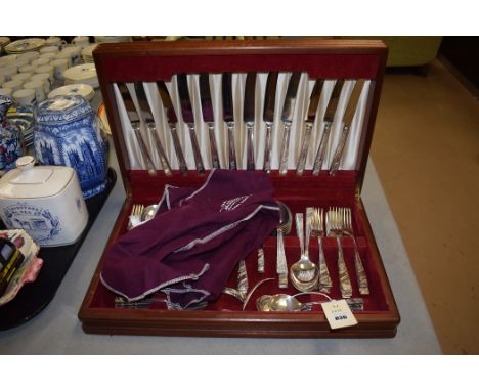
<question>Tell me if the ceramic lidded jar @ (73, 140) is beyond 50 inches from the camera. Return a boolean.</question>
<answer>False</answer>
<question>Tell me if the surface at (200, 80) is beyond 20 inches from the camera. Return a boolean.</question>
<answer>True</answer>
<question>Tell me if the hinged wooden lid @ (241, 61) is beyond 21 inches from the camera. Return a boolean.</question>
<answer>True</answer>
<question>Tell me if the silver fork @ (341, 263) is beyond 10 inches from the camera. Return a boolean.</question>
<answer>True</answer>
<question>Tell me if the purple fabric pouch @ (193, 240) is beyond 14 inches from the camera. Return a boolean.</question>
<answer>True</answer>
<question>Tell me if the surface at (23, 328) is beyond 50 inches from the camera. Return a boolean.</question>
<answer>False</answer>
